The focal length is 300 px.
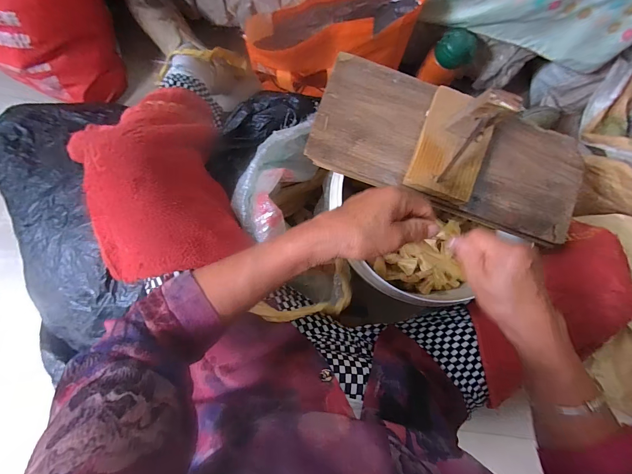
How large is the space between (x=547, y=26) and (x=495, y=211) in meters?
0.424

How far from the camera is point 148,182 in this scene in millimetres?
383

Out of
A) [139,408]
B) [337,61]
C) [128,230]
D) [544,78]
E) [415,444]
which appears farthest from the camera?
[544,78]

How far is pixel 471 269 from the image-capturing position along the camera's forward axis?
0.311 metres

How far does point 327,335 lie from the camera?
1.461 feet

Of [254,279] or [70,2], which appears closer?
[254,279]

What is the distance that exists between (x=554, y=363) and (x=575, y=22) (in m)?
0.622

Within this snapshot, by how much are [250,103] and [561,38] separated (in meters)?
0.596

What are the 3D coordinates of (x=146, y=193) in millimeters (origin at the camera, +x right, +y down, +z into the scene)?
(-211, -55, 382)

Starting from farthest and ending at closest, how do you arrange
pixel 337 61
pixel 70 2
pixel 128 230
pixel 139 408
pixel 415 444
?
pixel 70 2, pixel 337 61, pixel 128 230, pixel 415 444, pixel 139 408

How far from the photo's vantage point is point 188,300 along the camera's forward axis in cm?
26.9

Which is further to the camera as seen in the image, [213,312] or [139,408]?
[213,312]

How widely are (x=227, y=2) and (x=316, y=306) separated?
0.654 metres

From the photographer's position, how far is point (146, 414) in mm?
203

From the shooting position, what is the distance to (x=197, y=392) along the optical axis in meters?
0.392

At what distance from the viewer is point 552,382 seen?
0.282m

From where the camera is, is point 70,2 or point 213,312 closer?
point 213,312

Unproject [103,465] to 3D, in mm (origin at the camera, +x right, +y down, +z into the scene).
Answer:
(-117, 125, 168)

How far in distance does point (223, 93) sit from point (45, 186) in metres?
0.412

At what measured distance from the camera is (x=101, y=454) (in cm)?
17.4

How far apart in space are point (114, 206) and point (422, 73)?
0.630 meters

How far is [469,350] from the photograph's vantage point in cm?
45.0

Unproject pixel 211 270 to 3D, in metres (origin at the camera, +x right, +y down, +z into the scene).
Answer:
(-0.095, 0.030, 0.279)
